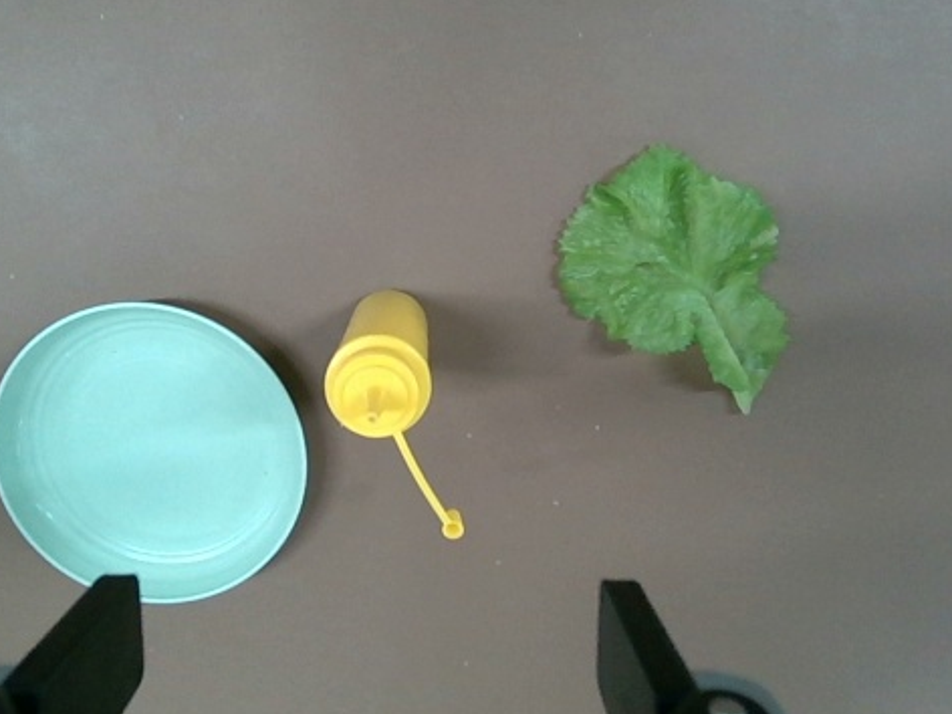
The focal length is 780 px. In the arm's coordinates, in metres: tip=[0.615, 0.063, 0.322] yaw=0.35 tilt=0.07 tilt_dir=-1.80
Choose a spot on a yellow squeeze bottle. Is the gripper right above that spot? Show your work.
Yellow squeeze bottle: at (376, 376)
Where the gripper would land: (416, 376)
Gap right in the image ~ -0.017 m
Gap up in the image ~ 0.003 m
Image right, in the arm's axes = (cos(yaw), sin(yaw)) = (cos(0.35), sin(0.35)) = (0.939, 0.343)
Image up, in the arm's axes = (-sin(yaw), cos(yaw)) = (-0.343, 0.939)
Move = gap right * image right + gap up * image up = -0.017 * (0.939, 0.343) + 0.003 * (-0.343, 0.939) = (-0.017, -0.003) m
New position = tip + move = (0.615, 0.063) + (-0.017, -0.003) = (0.598, 0.060) m
Length of the move = sqrt((-0.017)**2 + (-0.003)**2) = 0.017 m
Lined up (within 0.02 m)? 0.017 < 0.02, so yes
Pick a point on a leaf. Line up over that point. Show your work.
Leaf: at (668, 245)
Where the gripper would land: (416, 376)
Gap right in the image ~ 0.143 m
Gap up in the image ~ 0.045 m
Image right, in the arm's axes = (cos(yaw), sin(yaw)) = (cos(0.35), sin(0.35)) = (0.939, 0.343)
Image up, in the arm's axes = (-sin(yaw), cos(yaw)) = (-0.343, 0.939)
Move = gap right * image right + gap up * image up = 0.143 * (0.939, 0.343) + 0.045 * (-0.343, 0.939) = (0.119, 0.091) m
New position = tip + move = (0.615, 0.063) + (0.119, 0.091) = (0.734, 0.154) m
Length of the move = sqrt(0.119**2 + 0.091**2) = 0.150 m
Lined up before the move (within 0.02 m)? 0.150 >= 0.02, so no
